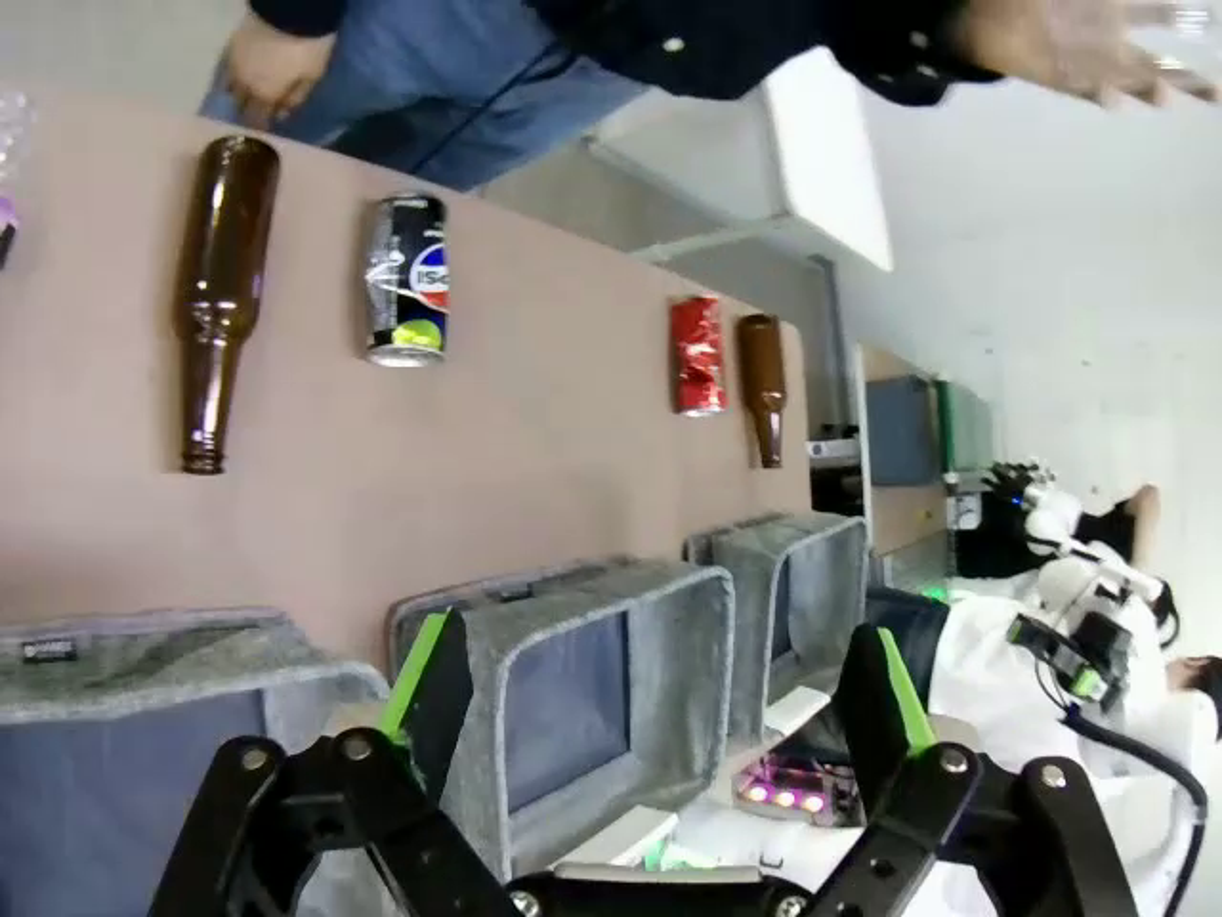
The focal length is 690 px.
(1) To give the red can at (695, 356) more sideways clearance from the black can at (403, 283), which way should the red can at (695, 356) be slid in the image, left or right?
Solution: Right.
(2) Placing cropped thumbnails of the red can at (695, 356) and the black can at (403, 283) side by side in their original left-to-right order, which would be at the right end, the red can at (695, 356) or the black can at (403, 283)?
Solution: The red can.
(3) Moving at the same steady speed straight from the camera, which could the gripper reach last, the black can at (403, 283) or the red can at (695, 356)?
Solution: The red can.
